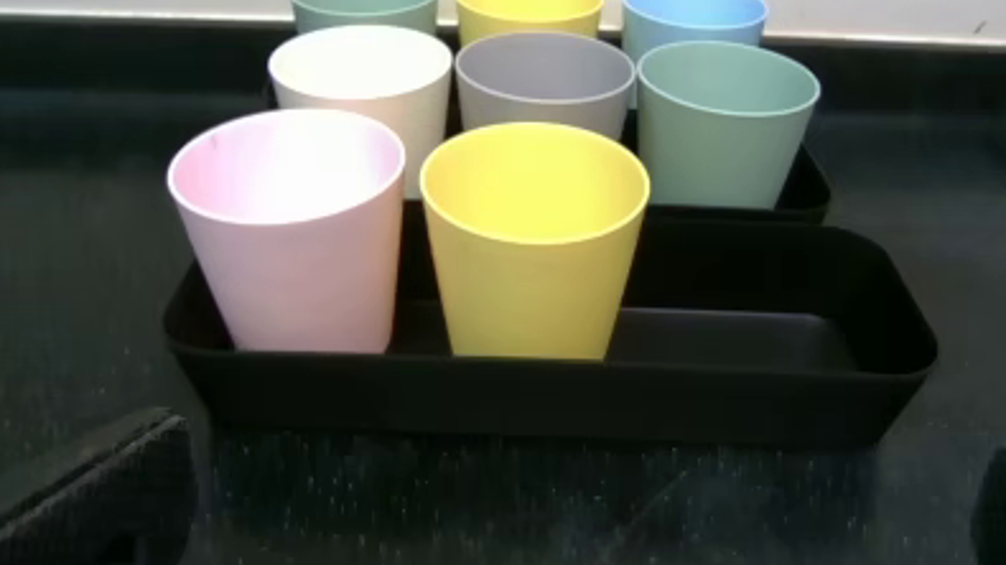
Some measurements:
Checking: how far is the yellow cup near <536, 187> from my camera right now?
(A) 102.9 cm
(B) 30.3 cm
(C) 16.4 cm
(D) 55.8 cm
B

Checking: how far is the pink cup near <286, 179> from my camera right now?
(A) 30.2 cm
(B) 16.6 cm
A

Checking: how far is the black tray near <772, 344> from my camera right now?
(A) 21.0 cm
(B) 34.0 cm
B

What width must the gripper clear to close on the yellow cup near <536, 187>?
(A) 6.2 cm
(B) 4.3 cm
(C) 3.0 cm
A

